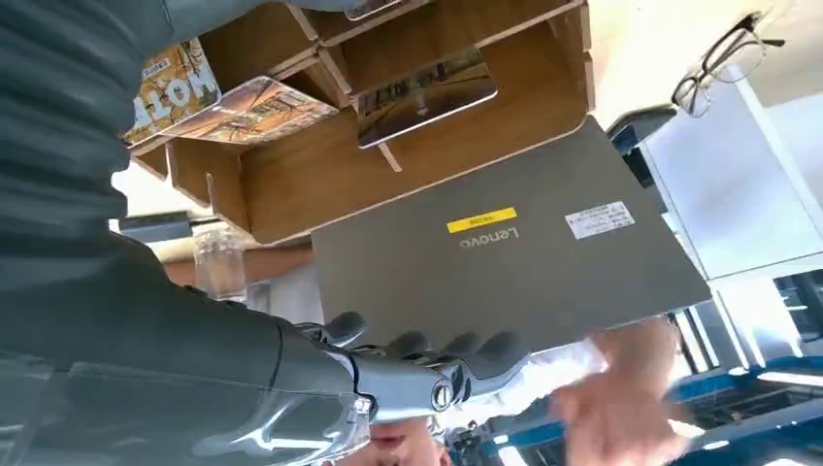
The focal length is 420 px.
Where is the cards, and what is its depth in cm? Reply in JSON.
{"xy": [428, 92], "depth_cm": 16.6}
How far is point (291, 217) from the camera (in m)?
0.255
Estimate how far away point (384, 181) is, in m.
0.242
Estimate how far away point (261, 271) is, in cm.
67.0
